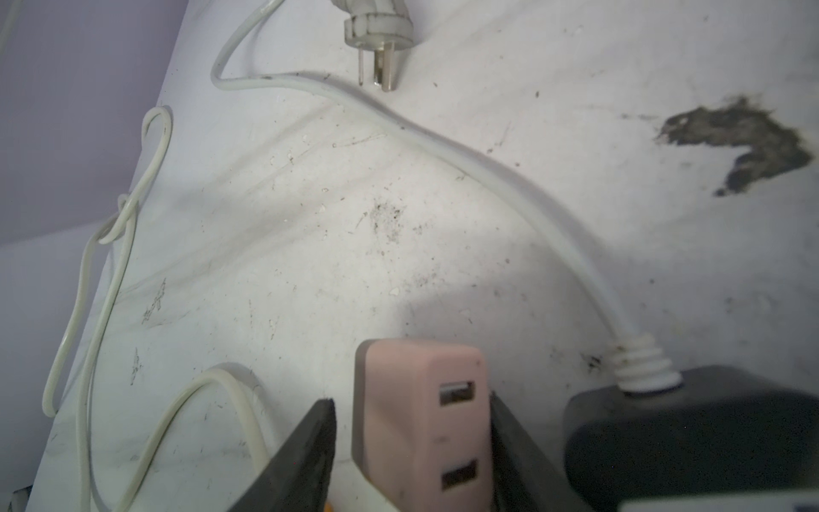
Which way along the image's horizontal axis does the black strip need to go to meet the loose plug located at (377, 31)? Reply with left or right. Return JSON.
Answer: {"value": "left"}
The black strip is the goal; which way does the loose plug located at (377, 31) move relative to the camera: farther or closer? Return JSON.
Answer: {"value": "closer"}
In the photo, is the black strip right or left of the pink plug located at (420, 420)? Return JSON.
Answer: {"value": "right"}
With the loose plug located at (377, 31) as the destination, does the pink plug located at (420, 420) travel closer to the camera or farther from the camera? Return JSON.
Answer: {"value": "farther"}
